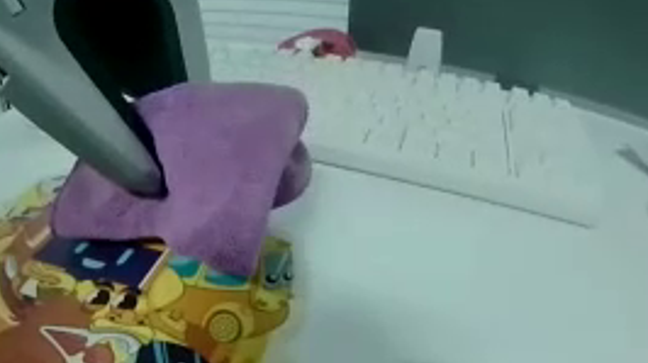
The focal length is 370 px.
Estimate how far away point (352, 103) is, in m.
0.27
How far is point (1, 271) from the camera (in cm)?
17.3
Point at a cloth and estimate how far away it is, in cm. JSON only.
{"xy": [203, 159], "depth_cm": 12.4}
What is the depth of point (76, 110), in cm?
11.9
